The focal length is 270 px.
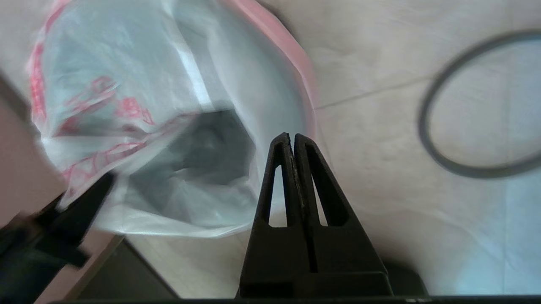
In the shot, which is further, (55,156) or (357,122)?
(357,122)

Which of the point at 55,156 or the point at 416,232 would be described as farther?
the point at 416,232

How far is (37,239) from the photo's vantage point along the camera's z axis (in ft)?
0.81

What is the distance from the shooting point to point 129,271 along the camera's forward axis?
0.84 meters

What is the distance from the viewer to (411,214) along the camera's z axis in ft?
1.94

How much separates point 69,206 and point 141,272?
724 mm

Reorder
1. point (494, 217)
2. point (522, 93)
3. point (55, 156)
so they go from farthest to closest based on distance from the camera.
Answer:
point (494, 217), point (522, 93), point (55, 156)

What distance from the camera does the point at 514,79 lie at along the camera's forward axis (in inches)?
16.30

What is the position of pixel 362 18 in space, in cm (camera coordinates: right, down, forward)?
(13.2, -19.9, 40.1)

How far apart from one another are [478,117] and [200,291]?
0.94 meters

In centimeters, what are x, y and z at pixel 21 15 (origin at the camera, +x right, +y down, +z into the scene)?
(-47.6, -26.0, 50.9)

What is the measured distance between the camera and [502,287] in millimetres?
663

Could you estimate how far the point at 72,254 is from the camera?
26.9 centimetres

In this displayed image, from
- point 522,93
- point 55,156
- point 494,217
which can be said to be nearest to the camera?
point 55,156

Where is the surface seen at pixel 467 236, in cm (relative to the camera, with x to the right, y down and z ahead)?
(43.2, 18.7, 59.7)

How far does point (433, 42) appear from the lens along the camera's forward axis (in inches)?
15.90

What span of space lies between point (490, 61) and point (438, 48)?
0.08m

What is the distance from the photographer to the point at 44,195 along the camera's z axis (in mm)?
605

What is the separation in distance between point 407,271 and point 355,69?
0.54 meters

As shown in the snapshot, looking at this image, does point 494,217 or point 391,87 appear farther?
point 494,217

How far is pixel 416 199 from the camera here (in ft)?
1.86

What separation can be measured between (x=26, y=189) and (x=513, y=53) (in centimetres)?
93.0

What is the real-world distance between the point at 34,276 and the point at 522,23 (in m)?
0.65
